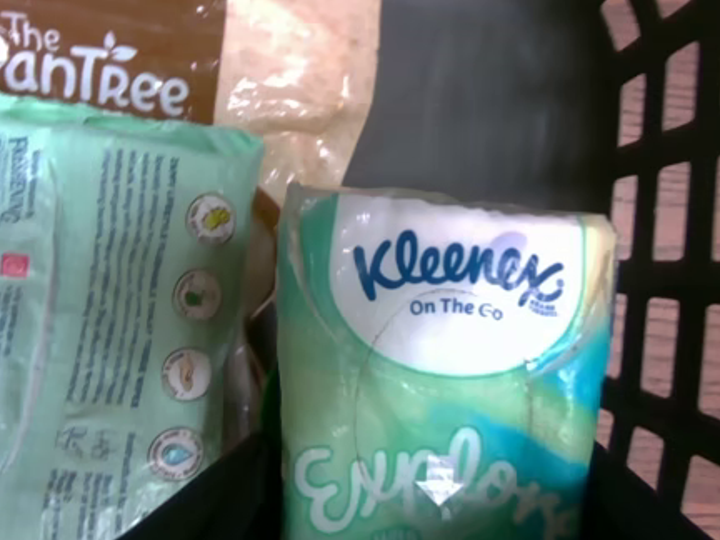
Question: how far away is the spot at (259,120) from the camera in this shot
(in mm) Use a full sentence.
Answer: Along the camera's viewing axis, the spot at (259,120) is 156mm out.

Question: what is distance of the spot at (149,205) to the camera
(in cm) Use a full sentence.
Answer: From the lens, the spot at (149,205) is about 13.7cm away.

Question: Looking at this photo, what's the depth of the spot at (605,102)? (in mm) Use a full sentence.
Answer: The z-distance from the camera to the spot at (605,102) is 172mm.

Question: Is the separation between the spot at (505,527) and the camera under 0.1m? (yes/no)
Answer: Yes.

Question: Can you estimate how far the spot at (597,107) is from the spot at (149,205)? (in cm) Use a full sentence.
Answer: The spot at (149,205) and the spot at (597,107) are 14.1cm apart.

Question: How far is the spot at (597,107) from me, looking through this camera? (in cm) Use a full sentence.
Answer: The camera is separated from the spot at (597,107) by 17.4cm.

